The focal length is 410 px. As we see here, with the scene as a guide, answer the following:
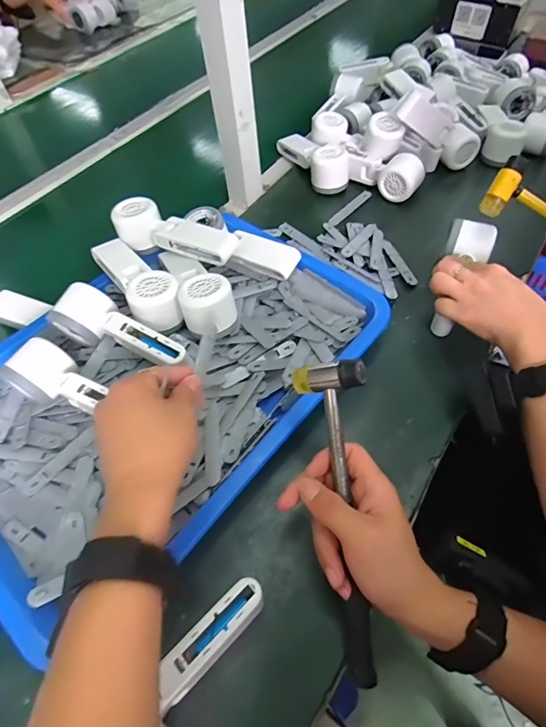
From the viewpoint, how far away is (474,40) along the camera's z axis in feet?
3.349

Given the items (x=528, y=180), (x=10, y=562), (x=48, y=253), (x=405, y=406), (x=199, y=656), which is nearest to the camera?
(x=199, y=656)

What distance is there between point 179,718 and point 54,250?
123.7cm

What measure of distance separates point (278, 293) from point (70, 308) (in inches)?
9.40

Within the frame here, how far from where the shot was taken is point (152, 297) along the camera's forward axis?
44.3 cm

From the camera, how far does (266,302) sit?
524 millimetres

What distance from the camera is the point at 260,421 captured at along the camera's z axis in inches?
16.84

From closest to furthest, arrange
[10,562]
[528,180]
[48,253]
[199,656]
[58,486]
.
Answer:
[199,656] → [10,562] → [58,486] → [528,180] → [48,253]

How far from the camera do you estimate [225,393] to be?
0.447 metres

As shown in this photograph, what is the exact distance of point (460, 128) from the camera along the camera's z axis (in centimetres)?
65.3

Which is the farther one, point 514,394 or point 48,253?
point 48,253

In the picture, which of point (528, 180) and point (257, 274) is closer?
point (257, 274)

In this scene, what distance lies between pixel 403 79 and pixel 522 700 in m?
0.870

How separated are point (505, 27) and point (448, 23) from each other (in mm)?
139

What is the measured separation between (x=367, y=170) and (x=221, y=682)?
67.5cm

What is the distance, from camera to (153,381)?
328 millimetres

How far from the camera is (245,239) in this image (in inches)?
20.88

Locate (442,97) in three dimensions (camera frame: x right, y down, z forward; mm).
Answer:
(314, -496, 767)

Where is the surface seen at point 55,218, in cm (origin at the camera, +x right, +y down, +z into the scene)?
(-62.5, -41.7, 118.5)

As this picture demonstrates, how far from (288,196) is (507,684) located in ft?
2.121

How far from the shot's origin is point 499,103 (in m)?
0.767

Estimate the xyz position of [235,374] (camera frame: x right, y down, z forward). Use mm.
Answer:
(-41, 12, 450)

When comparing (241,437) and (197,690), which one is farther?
(241,437)
